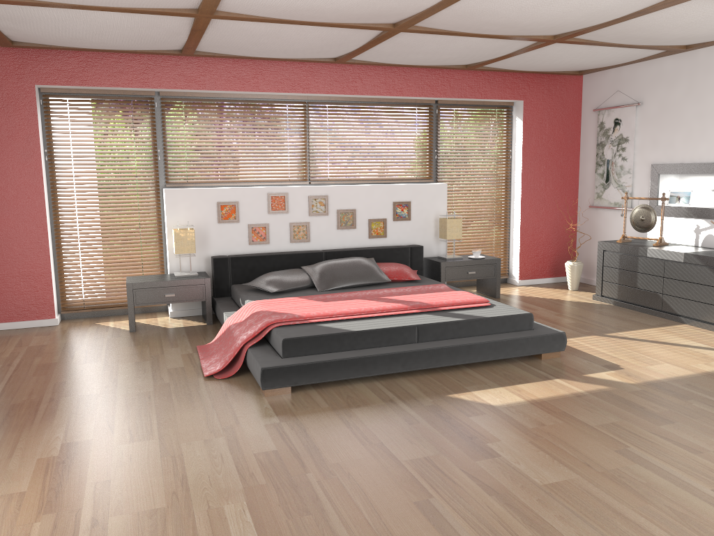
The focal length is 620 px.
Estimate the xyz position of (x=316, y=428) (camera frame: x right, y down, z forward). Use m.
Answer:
(-0.21, 0.84, 3.23)

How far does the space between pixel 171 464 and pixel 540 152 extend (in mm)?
5622

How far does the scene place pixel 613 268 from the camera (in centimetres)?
611

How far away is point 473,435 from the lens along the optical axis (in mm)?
3124

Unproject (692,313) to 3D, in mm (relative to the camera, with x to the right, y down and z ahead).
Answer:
(2855, 382, 5259)

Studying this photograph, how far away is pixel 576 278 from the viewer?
6.82m

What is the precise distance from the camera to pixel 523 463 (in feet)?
9.22

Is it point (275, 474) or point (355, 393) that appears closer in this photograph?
point (275, 474)

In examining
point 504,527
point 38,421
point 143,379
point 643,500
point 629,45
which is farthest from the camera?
point 629,45

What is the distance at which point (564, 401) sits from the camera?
356 cm

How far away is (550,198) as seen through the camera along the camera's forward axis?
284 inches

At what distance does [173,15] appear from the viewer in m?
4.07

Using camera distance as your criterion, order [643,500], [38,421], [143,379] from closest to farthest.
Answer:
[643,500] < [38,421] < [143,379]

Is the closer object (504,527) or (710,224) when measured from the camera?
(504,527)

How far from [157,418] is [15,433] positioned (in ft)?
2.31

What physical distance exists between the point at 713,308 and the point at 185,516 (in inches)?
177

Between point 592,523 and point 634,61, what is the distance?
5083 millimetres

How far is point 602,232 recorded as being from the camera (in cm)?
701

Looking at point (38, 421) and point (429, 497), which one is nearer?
point (429, 497)

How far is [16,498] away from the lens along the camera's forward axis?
2.56 metres

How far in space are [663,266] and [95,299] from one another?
5229mm

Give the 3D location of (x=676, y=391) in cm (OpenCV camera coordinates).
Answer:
(191, 74, 370)

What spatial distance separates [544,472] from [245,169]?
437cm
